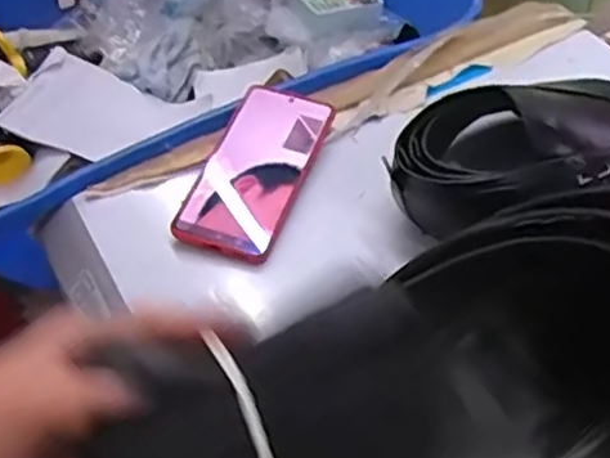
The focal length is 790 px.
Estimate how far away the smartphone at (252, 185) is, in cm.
63.9
